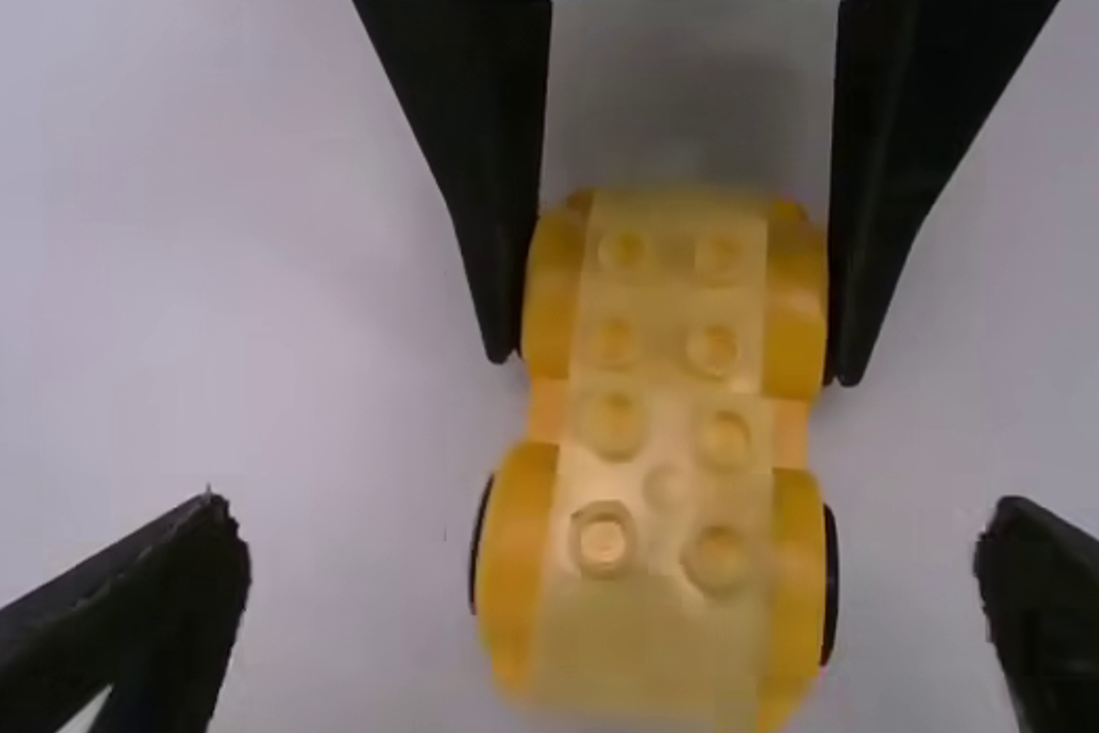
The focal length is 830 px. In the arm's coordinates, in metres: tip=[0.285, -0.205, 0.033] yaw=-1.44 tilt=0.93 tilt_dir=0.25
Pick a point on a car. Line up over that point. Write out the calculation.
Car: pixel (666, 430)
Where the gripper would land: (634, 569)
Offset right in the image ≈ 0.006 m
Offset up in the image ≈ 0.020 m
Image right, in the arm's axes = (cos(yaw), sin(yaw)) = (cos(-1.44), sin(-1.44)) = (0.130, -0.991)
Image up, in the arm's axes = (-sin(yaw), cos(yaw)) = (0.991, 0.130)
Move = offset right * image right + offset up * image up = 0.006 * (0.130, -0.991) + 0.020 * (0.991, 0.130) = (0.021, -0.003) m
Goal = tip + move = (0.285, -0.205) + (0.021, -0.003) = (0.306, -0.208) m
Distance to move = sqrt(0.021^2 + (-0.003)^2) = 0.021 m
Lined up to begin with (within 0.02 m)? 0.021 >= 0.02, so no
